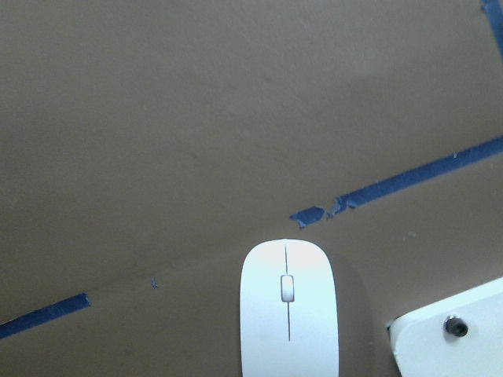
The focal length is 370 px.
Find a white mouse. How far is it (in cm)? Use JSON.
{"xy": [288, 305], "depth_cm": 21.1}
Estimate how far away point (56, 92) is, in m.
0.235
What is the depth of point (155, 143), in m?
0.234
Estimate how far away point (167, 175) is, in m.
0.235
